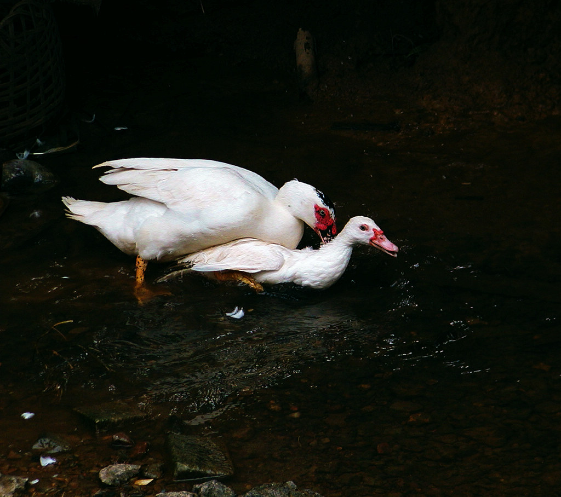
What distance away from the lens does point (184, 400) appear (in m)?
3.38

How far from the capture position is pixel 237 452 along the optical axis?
305cm

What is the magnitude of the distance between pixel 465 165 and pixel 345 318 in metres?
2.38

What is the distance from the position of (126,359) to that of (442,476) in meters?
1.78

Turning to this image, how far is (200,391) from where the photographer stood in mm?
3457

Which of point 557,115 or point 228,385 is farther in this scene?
point 557,115

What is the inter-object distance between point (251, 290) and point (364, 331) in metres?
0.89

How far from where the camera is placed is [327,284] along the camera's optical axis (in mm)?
4438

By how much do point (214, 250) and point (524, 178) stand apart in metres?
2.66

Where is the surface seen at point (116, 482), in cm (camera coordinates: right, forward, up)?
(-68, 282, -97)

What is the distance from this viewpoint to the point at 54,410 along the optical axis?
3.32 metres

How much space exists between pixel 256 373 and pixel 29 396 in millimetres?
1146

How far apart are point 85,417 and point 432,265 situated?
2.42 metres

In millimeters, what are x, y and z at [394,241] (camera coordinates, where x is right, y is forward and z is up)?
(801, 4824, 52)

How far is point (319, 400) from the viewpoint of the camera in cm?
337

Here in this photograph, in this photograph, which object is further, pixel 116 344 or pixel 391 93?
pixel 391 93

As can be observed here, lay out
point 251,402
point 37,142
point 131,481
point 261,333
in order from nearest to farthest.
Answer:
point 131,481 → point 251,402 → point 261,333 → point 37,142

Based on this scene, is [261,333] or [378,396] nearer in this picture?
[378,396]

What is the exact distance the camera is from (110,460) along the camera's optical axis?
9.77ft

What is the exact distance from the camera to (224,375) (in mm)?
3584

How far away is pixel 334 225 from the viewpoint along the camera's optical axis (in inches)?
185

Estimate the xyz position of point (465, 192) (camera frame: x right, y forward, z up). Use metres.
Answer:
(1.47, 5.43, 0.44)

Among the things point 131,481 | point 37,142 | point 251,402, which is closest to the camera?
point 131,481
